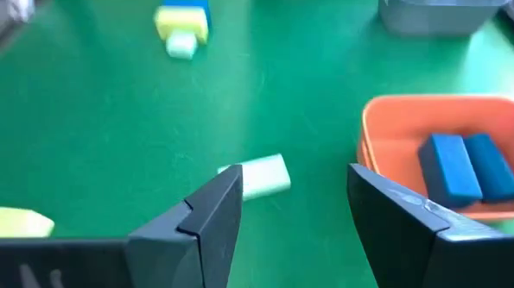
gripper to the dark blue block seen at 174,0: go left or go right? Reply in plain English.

With the gripper as reference, the dark blue block seen at 174,0 sits to the left.

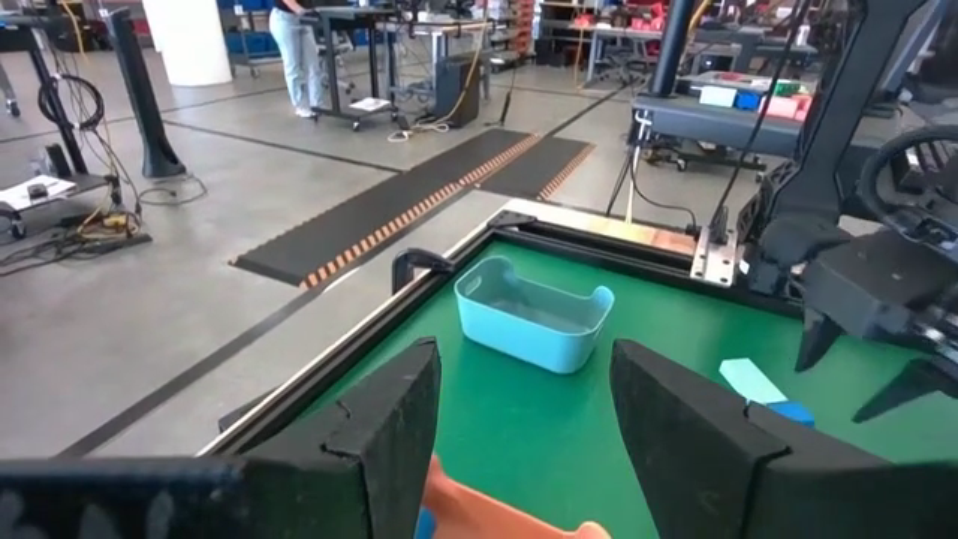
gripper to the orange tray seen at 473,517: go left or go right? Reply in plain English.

With the gripper as reference, the orange tray seen at 473,517 sits to the left.

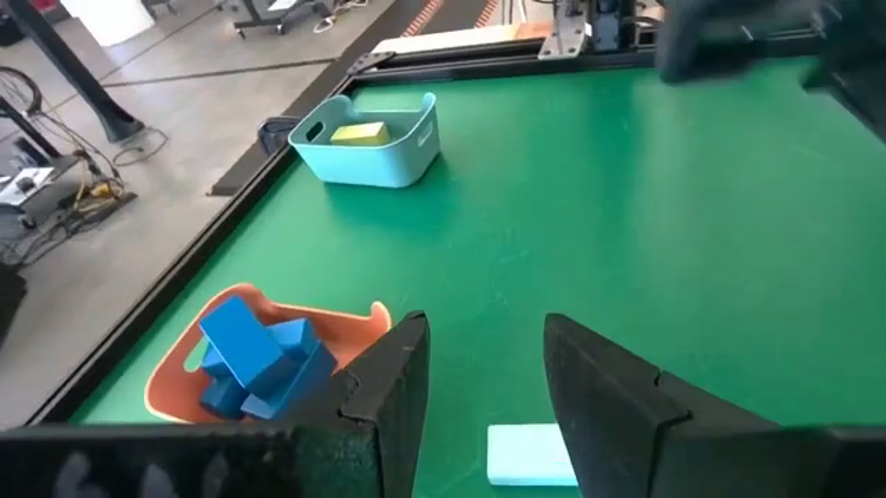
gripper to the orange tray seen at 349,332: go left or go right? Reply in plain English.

With the gripper as reference, the orange tray seen at 349,332 sits to the left.

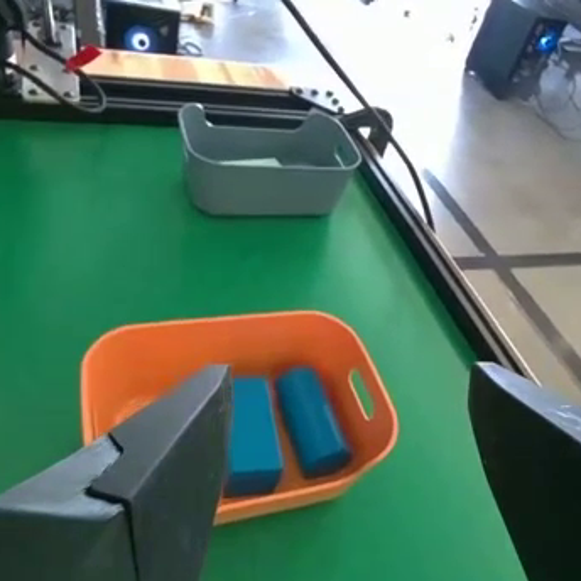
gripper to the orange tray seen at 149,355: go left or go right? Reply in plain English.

With the gripper as reference, the orange tray seen at 149,355 sits to the left.

